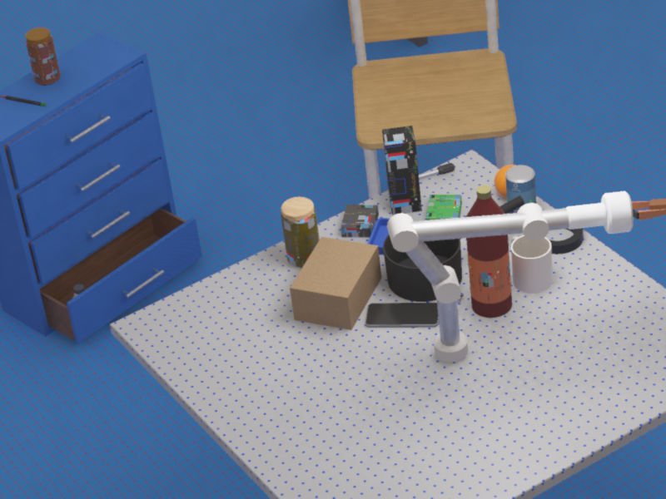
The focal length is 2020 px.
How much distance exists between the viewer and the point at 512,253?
4.344 meters

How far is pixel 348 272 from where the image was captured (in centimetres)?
434.9

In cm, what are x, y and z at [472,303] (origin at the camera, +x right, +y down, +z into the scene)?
(30.0, 11.7, 433.7)

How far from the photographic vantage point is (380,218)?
4607 millimetres

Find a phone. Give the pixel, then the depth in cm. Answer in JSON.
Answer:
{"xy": [402, 315], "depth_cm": 434.6}

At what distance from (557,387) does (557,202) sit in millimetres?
1890

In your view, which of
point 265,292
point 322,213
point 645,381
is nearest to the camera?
point 645,381

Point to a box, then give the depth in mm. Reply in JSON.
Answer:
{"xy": [444, 206], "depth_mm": 4609}

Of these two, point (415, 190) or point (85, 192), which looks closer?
point (415, 190)

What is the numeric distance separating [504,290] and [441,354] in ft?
0.672

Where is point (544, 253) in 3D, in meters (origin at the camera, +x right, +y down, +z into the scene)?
(0.460, 0.008, 4.395)

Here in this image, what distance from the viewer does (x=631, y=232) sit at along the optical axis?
5.807m

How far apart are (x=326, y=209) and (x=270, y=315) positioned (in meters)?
1.665

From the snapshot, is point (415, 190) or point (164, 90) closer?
point (415, 190)

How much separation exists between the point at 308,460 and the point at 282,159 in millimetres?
2356

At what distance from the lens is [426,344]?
4.274 meters

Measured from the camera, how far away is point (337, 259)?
14.403ft

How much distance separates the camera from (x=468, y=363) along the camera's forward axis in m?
4.212

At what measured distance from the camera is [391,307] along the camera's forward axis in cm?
437.2
